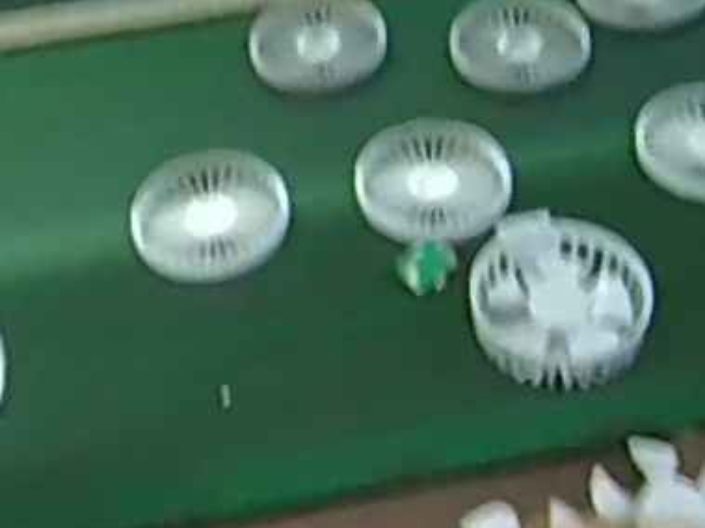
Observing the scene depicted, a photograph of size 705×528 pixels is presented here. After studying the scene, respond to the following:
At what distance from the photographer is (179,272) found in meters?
0.67

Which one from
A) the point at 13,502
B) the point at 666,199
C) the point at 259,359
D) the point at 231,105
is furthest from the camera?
the point at 231,105

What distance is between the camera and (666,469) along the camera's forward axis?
53.7 centimetres

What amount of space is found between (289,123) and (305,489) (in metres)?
0.28

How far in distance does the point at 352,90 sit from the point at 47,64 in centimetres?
21.4

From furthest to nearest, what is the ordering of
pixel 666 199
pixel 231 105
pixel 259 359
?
1. pixel 231 105
2. pixel 666 199
3. pixel 259 359

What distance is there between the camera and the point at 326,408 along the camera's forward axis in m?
0.59

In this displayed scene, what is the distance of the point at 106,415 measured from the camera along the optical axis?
0.60 meters

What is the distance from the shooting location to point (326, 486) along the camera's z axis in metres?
0.56

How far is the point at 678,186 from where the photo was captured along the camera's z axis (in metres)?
0.69

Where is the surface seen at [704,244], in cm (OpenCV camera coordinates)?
(19.7, -1.1, 66.3)

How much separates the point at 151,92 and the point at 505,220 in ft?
0.88

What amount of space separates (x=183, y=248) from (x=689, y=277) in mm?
283

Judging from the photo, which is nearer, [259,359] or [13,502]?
[13,502]

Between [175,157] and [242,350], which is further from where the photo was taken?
[175,157]

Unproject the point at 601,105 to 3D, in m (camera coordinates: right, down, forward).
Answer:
(0.157, -0.100, 0.747)

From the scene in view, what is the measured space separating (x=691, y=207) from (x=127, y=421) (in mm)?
340

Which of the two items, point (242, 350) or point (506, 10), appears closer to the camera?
point (242, 350)

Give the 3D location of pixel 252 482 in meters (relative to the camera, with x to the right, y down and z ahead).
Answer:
(-0.048, 0.104, 0.566)

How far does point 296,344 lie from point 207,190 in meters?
0.12

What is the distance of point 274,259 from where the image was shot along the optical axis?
2.228 ft

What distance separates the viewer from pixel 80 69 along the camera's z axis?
809 millimetres

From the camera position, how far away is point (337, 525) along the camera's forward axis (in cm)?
54.2
